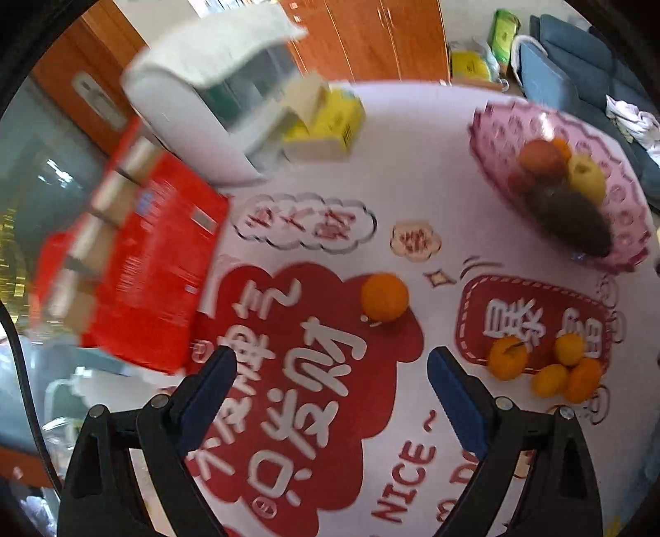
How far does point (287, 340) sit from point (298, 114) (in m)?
0.295

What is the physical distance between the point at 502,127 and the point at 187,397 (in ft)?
1.355

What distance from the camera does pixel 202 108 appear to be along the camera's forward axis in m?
0.233

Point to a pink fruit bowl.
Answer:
[626, 207]

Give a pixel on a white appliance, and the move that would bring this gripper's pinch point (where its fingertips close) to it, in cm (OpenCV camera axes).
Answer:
(198, 103), offset (-15.9, -25.1, 9.3)

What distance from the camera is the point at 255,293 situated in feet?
0.995

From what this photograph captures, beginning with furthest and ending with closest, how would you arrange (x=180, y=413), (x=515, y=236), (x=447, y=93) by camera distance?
(x=447, y=93)
(x=515, y=236)
(x=180, y=413)

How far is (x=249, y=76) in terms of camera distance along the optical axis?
0.283 meters

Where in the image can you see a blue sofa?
(578, 70)

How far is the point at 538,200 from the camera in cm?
20.0

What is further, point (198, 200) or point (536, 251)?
point (198, 200)

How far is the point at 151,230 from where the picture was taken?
247 millimetres

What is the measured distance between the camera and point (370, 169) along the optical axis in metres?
0.328

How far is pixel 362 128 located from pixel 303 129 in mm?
110

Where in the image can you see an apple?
(540,158)

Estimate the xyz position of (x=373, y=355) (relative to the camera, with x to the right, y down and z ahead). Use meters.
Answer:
(0.043, 0.071, 0.232)

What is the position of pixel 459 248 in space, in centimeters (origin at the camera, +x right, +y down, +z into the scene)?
(14.0, -3.4, 24.5)

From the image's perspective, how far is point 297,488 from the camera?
195 millimetres

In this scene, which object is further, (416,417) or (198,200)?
(198,200)

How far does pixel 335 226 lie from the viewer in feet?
1.004

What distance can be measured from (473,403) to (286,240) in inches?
11.37

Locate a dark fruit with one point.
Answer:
[571, 219]

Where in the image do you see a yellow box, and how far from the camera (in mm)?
(330, 124), 320 mm
